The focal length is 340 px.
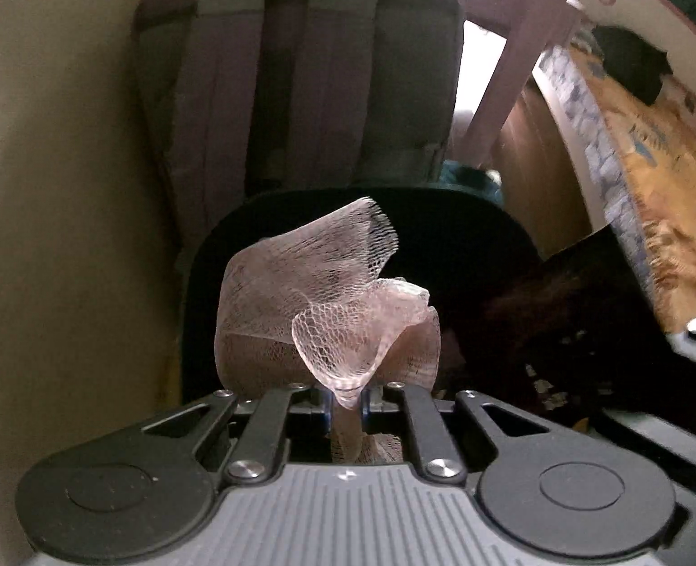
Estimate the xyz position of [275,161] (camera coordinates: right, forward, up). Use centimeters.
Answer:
(-6.5, 28.5, 11.0)

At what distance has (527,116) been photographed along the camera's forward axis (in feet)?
4.048

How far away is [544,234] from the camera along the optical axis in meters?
1.006

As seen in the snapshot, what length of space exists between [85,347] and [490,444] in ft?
1.114

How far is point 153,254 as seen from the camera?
36.2 centimetres

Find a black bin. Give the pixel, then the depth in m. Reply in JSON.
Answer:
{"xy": [462, 227], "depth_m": 0.226}

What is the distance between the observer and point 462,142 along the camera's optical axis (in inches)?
25.27

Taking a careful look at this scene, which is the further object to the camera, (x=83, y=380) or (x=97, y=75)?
(x=83, y=380)

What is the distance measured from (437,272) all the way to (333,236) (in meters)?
0.164

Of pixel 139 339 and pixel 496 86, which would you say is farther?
pixel 496 86

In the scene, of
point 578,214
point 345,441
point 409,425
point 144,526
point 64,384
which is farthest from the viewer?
point 578,214

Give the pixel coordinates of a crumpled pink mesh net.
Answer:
[321,312]

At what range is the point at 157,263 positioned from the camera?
0.374m

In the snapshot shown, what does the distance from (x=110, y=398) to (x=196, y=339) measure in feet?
0.759

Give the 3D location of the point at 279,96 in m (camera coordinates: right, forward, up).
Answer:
(-0.054, 0.236, 0.149)

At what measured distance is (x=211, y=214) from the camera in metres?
0.280

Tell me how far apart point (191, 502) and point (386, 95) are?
28.5 centimetres

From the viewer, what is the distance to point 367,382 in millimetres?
124

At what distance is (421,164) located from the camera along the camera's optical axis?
315 millimetres
